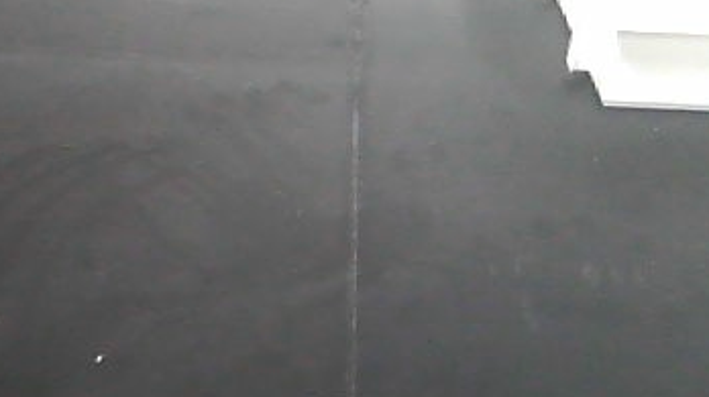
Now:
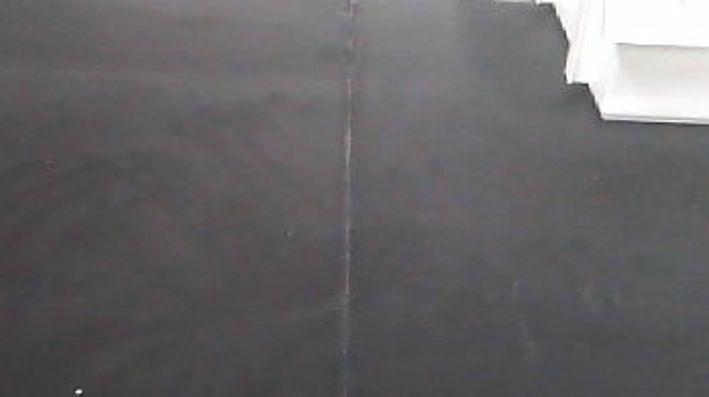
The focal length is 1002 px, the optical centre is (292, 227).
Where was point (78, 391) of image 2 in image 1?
[98, 358]
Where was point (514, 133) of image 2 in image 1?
[517, 119]
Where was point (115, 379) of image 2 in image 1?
[133, 347]
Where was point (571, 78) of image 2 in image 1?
[572, 66]
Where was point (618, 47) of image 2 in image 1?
[619, 35]
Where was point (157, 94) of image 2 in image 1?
[171, 81]
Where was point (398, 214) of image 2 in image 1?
[404, 195]
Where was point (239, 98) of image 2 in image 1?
[250, 85]
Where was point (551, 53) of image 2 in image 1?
[553, 42]
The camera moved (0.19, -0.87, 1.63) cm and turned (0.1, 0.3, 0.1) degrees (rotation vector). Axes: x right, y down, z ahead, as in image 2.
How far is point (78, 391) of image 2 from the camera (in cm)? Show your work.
In image 1: (98, 358)
Lens distortion: small
Corrected for the turn = (98, 358) rotated by (-0.1, -0.3, -0.1) degrees = (93, 360)
Parallax in y = 360 − 391 = -31 px
Pixels from centre = 360 − 227 = 133 px
Depth = (focal length × move down − pixels from centre × move ahead) / parallax = (1002 × (-0.87) − 133 × 1.63) / (-31) = (-871.74 − 216.79) / (-31) = -1088.53 / (-31) = 35.1 cm
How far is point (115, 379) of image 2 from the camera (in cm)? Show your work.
In image 1: (133, 347)
Lens distortion: small
Corrected for the turn = (133, 347) rotated by (-0.1, -0.3, -0.1) degrees = (128, 349)
Parallax in y = 349 − 379 = -30 px
Pixels from centre = 349 − 227 = 122 px
Depth = (focal length × move down − pixels from centre × move ahead) / parallax = (1002 × (-0.87) − 122 × 1.63) / (-30) = (-871.74 − 198.86) / (-30) = -1070.6 / (-30) = 35.7 cm
